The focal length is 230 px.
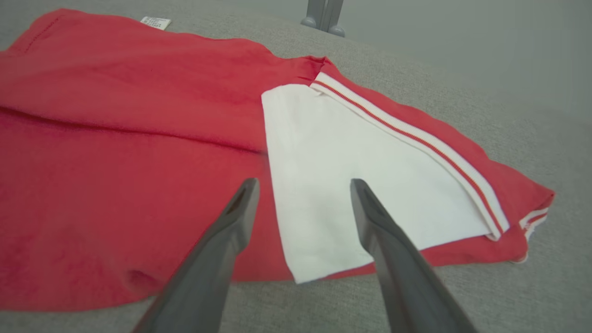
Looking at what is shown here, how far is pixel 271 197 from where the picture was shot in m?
0.134

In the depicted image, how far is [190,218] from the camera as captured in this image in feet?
0.393

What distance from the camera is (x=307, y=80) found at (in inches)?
7.23

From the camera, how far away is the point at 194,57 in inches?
6.93

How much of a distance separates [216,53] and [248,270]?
0.161 m

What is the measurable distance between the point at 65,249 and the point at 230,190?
0.081 metres

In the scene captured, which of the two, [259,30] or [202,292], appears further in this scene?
[259,30]

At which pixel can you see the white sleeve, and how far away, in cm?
(323, 139), 15.3 cm

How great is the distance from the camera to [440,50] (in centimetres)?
49.7

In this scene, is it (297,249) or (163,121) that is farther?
(163,121)

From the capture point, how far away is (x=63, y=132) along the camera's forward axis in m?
0.143

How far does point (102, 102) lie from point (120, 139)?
0.030m

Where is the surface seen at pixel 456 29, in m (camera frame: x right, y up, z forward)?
(0.331, 0.281, 0.457)

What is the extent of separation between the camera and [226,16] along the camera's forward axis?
0.851ft

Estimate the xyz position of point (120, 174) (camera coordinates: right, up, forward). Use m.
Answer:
(-0.099, -0.005, 0.128)

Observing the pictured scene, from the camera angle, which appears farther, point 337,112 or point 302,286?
point 337,112

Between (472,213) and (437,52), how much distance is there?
0.507 metres

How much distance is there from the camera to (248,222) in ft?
0.283
